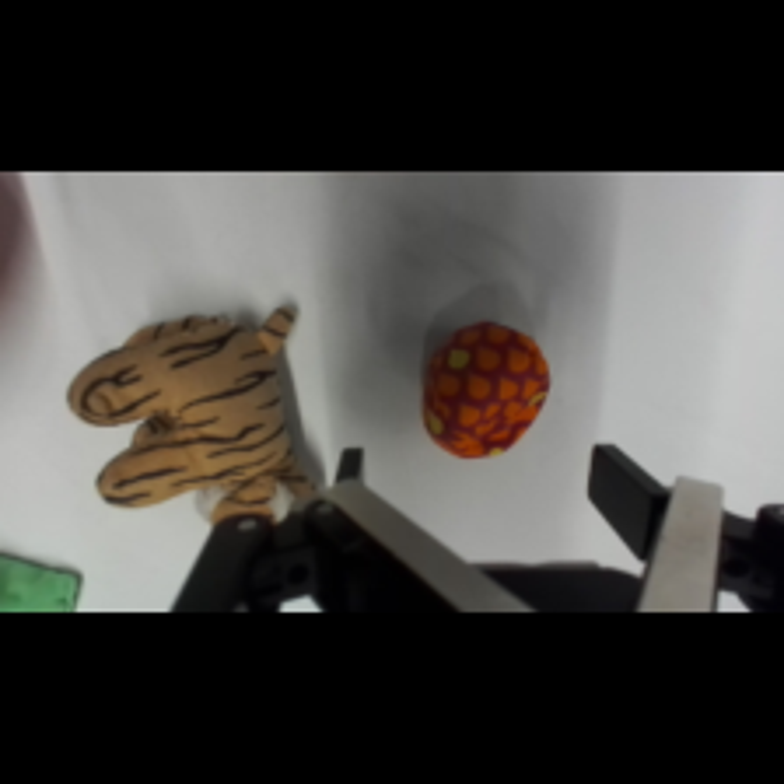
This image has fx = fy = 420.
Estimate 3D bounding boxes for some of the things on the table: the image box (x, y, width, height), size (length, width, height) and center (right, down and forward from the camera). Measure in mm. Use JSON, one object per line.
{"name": "tiger plush toy", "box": [70, 308, 245, 217], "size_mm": [94, 76, 75], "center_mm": [-85, 14, 204]}

